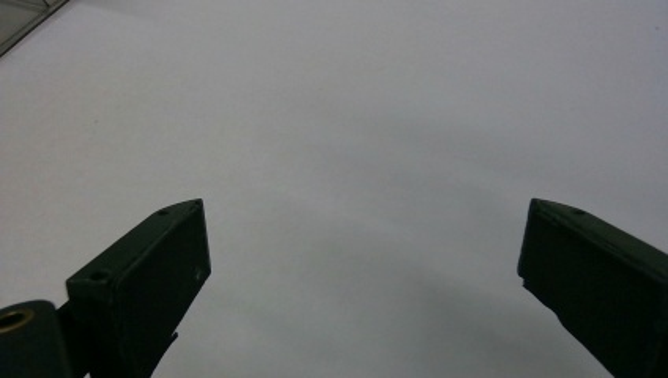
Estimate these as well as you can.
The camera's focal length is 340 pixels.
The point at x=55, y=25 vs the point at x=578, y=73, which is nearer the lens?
The point at x=578, y=73.
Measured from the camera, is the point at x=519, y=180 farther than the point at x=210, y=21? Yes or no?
No.
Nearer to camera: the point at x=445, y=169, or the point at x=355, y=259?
The point at x=355, y=259.
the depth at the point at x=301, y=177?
0.157m.
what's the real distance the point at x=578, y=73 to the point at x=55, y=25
0.325m.
